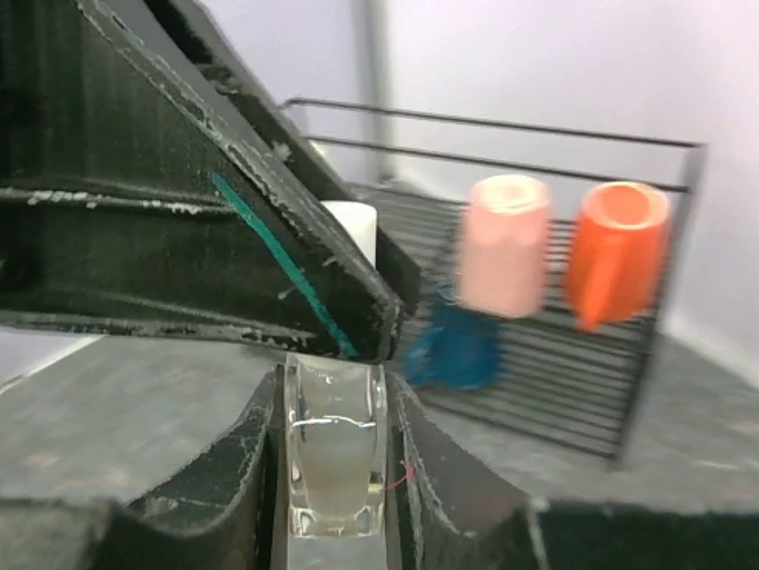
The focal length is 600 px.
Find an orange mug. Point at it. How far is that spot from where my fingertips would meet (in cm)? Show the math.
Where the fingertips would meet: pixel (340, 390), depth ≈ 14.9 cm
Orange mug: pixel (622, 224), depth ≈ 47.4 cm
Forward = object depth - fingertip depth = 47.4 - 14.9 = 32.5 cm
Right of the fingertips ≈ 21.9 cm
Down from the fingertips ≈ -8.6 cm
Total distance = √(forward² + right² + down²) = √(32.5² + 21.9² + (-8.6)²) = 40.1 cm
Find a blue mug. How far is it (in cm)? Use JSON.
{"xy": [454, 355], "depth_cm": 62.9}
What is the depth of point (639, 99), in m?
0.622
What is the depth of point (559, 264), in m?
0.610
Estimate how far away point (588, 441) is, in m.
0.608
